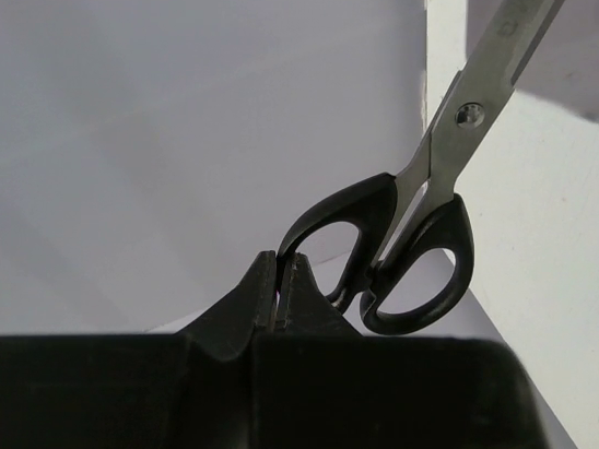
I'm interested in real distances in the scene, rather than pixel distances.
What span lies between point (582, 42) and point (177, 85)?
385mm

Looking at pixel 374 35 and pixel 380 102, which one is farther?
pixel 380 102

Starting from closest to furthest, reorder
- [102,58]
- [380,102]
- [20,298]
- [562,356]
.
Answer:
[102,58]
[562,356]
[380,102]
[20,298]

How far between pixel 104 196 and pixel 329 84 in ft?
0.963

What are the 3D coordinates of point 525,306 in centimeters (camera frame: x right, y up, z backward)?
(24.4, -8.8, -46.2)

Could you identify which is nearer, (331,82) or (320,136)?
(331,82)

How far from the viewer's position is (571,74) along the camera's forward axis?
11.8 centimetres

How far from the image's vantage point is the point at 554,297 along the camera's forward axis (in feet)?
1.293

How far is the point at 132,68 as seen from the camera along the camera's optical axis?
408 mm

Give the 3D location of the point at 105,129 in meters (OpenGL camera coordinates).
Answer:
(-0.203, 0.100, -0.444)

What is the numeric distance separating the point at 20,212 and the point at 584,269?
565 millimetres

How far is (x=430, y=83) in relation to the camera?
18.65 inches

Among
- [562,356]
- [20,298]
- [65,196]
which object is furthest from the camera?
[20,298]

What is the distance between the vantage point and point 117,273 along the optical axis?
23.63 inches

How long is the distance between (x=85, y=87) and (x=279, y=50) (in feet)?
0.636

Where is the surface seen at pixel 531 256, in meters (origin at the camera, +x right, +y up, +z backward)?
(0.222, -0.030, -0.408)

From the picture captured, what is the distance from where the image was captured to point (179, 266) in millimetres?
628

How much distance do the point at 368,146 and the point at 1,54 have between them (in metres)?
0.412

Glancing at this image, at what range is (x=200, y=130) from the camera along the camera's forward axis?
0.480m

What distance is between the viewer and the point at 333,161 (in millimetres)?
575

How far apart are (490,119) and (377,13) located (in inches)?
15.40

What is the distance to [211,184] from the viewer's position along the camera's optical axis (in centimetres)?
53.9

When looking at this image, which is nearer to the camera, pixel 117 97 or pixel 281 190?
pixel 117 97
